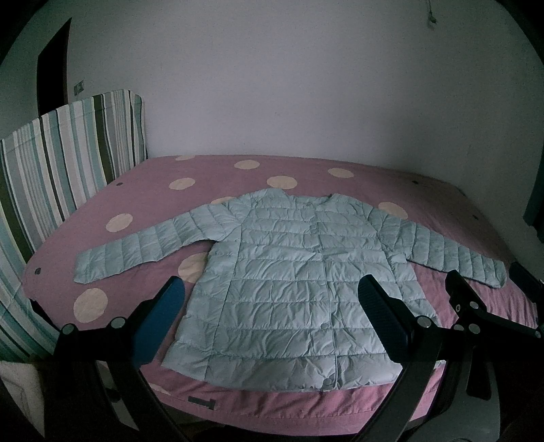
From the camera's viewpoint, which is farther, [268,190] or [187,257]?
[268,190]

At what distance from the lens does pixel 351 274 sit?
0.388 metres

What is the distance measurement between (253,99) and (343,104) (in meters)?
0.408

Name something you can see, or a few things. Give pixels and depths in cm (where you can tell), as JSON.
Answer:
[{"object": "light blue quilted puffer jacket", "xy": [286, 272], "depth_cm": 39.3}, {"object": "striped headboard cushion", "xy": [61, 160]}, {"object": "bed", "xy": [306, 170], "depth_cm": 84.0}]

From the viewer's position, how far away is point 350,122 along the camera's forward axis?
830 mm

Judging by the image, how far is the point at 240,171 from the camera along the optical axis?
0.821 m

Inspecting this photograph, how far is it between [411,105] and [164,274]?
116.5 centimetres

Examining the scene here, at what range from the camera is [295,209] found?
0.581 metres

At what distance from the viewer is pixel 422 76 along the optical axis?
24.40 inches

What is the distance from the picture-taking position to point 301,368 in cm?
23.9

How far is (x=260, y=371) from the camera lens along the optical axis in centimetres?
23.7

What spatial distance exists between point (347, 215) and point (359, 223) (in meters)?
0.047

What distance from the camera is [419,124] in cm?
75.8

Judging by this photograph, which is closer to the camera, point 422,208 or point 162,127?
point 422,208

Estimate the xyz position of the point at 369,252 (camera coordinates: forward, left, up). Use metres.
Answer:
(0.442, -0.224, -0.073)

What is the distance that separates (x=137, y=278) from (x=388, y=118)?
111.3 centimetres

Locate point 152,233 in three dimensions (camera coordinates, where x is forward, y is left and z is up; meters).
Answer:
(0.483, 0.315, -0.032)

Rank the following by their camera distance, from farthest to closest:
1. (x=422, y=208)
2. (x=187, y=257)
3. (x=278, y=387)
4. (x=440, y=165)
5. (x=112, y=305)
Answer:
1. (x=440, y=165)
2. (x=422, y=208)
3. (x=187, y=257)
4. (x=112, y=305)
5. (x=278, y=387)
